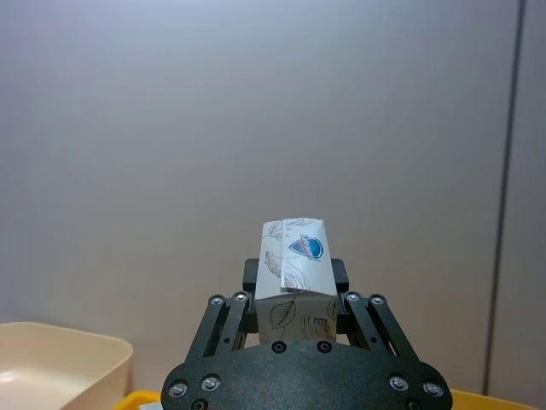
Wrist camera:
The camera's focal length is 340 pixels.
### Measure how far point column 157, row 54 and the blue shield logo near column 306, row 248 are from each other. (Unit: cm)
roughly 43.6 cm

### is the camera less than 56 cm away from point column 378, row 108
Answer yes or no.
yes

### Report the point-to-point distance between point column 374, row 224 and point column 70, row 145. (Unit: cm)
roughly 47.1 cm

### What is the distance between the camera and the blue shield logo near column 306, row 248 (cm)?
roughly 16.4 cm

### Check whether the distance from the camera to point column 157, row 54 is below 100 cm. Answer yes or no.
yes

